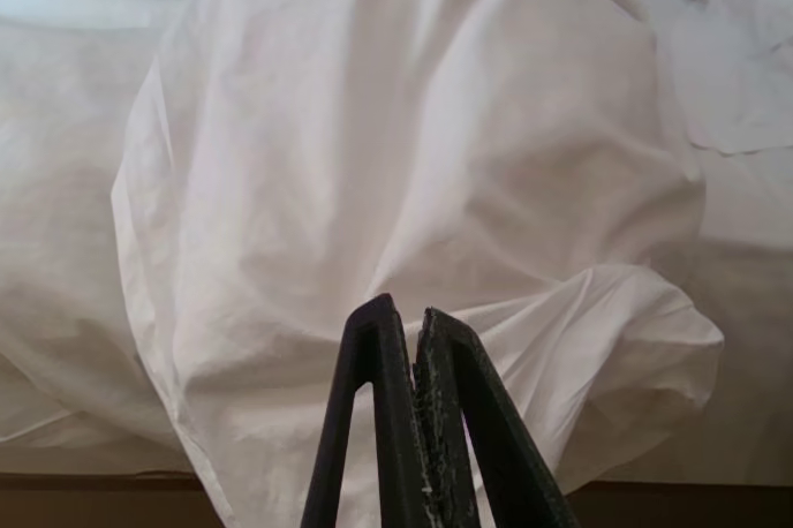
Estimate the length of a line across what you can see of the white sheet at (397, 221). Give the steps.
Actual size ≈ 31.3 cm
Endpoints: (134, 330), (661, 114)
Size in the image = √((661 − 134)² + (330 − 114)²) = 570 px
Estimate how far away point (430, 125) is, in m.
0.363
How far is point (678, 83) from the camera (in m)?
0.570
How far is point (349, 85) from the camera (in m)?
0.378
